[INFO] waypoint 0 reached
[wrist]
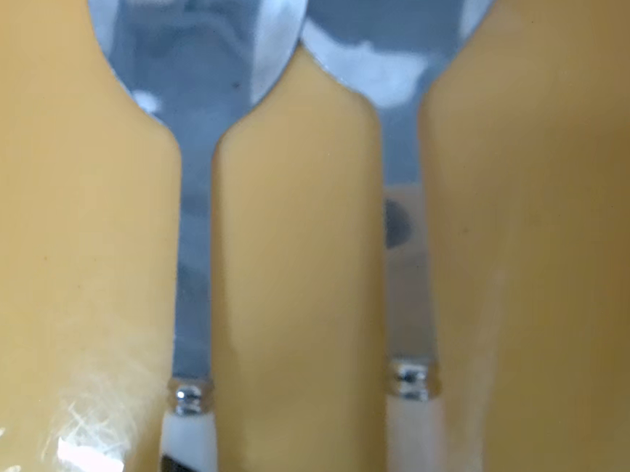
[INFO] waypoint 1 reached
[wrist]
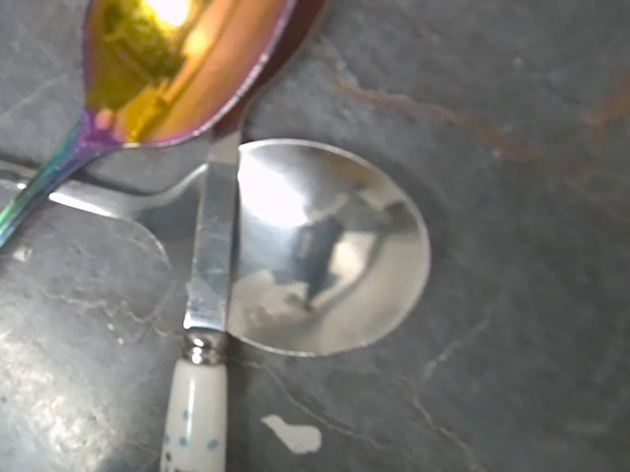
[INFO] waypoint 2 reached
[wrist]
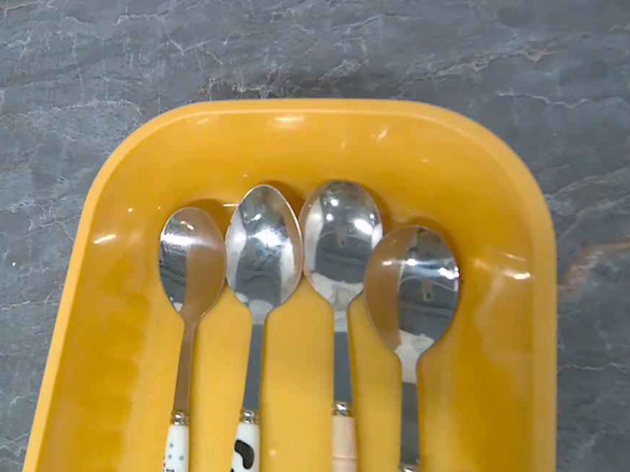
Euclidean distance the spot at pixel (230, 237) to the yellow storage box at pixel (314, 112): 6.4 centimetres
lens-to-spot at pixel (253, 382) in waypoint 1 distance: 9.5 centimetres
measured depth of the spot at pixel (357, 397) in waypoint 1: 9.9 centimetres
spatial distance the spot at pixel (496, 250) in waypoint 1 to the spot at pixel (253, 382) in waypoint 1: 5.1 centimetres
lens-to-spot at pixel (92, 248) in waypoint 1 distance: 9.1 centimetres
